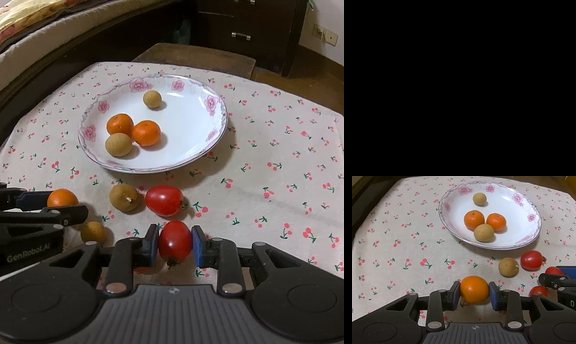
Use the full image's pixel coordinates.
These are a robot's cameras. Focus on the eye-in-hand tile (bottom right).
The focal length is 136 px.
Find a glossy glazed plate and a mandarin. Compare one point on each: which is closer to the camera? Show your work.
Glossy glazed plate: at (535, 232), depth ≈ 20.6 cm
Mandarin: at (474, 289), depth ≈ 13.7 cm
Compare the depths: 13.7 < 20.6
Closer to the camera: mandarin
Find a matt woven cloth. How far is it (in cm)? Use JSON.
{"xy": [407, 243], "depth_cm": 20.8}
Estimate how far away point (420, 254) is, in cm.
20.2
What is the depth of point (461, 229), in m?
0.220
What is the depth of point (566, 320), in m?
0.054
